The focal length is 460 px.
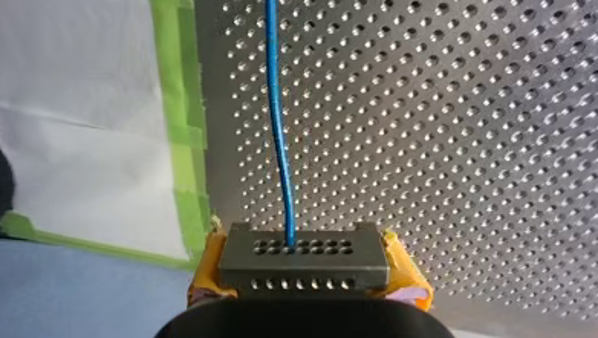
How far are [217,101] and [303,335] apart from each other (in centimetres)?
38.8

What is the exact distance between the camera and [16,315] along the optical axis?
28.88 inches

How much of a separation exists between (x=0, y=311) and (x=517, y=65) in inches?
31.88

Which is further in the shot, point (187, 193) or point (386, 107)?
point (187, 193)

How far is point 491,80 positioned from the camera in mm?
372

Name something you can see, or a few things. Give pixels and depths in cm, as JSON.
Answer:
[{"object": "connector", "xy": [303, 268], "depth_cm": 10.9}]

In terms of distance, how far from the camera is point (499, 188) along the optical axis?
43.5 cm

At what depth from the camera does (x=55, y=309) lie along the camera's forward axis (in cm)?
72.0

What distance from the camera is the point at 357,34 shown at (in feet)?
1.228

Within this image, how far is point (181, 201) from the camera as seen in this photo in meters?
0.543

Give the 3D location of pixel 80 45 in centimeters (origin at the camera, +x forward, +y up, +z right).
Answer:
(45.1, 12.0, -21.2)

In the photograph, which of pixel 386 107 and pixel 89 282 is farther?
pixel 89 282

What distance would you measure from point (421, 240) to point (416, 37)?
0.222 meters

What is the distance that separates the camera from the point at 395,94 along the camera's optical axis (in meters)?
0.396

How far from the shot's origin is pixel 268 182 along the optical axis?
0.490m

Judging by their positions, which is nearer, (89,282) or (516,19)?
(516,19)

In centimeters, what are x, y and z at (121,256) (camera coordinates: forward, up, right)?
(65.5, -12.5, -25.4)

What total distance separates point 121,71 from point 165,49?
0.205 ft
